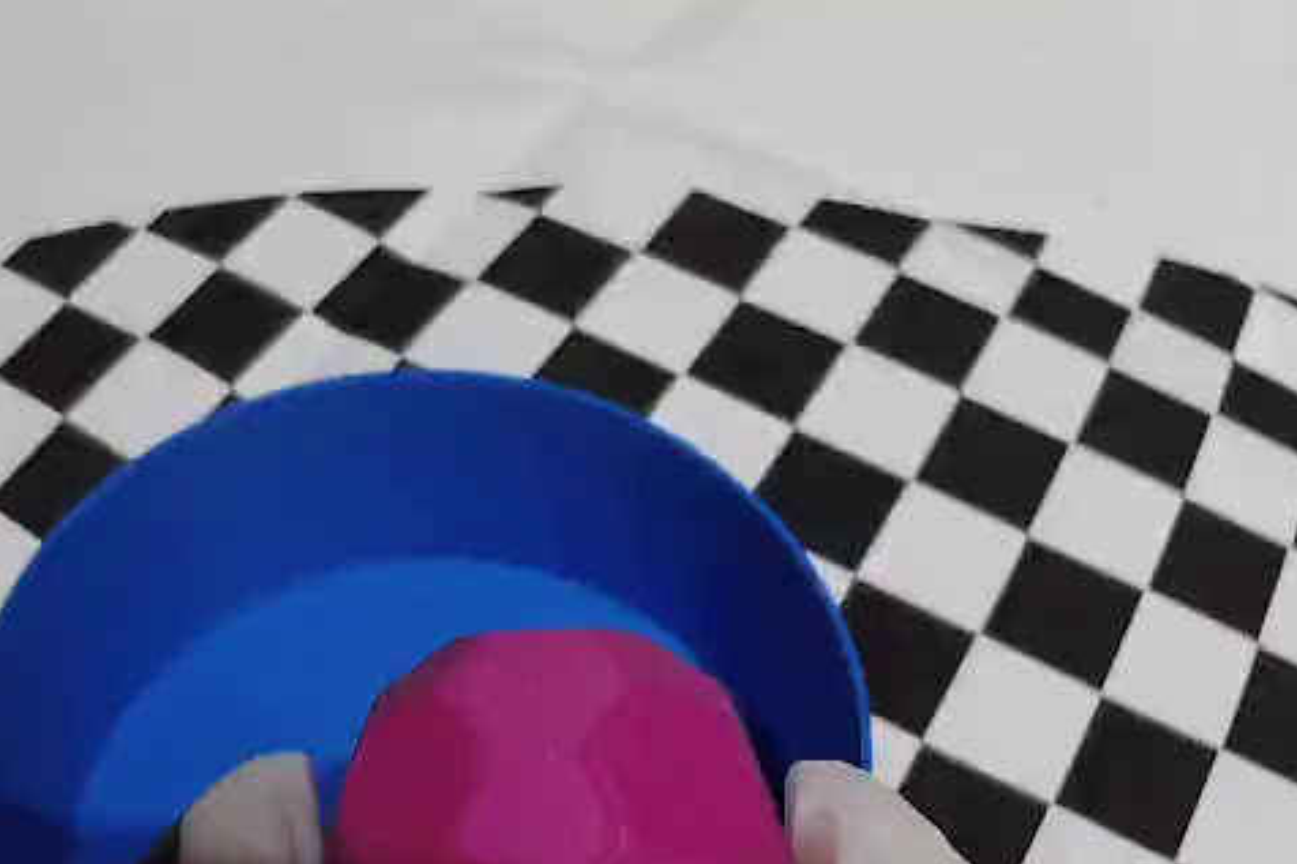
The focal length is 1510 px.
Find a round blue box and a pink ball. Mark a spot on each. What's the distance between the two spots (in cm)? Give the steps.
Round blue box: pixel (164, 568), depth: about 19.1 cm
Pink ball: pixel (562, 851), depth: about 10.8 cm
Offset in the image plane: about 6.2 cm
Depth offset = 19.1 - 10.8 = 8.3 cm
Distance = sqrt(offset in the image plane^2 + depth offset^2) = sqrt(6.2^2 + 8.3^2) = 10.4 cm
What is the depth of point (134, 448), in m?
0.23
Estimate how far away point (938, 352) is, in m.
0.24
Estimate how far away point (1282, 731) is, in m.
0.20
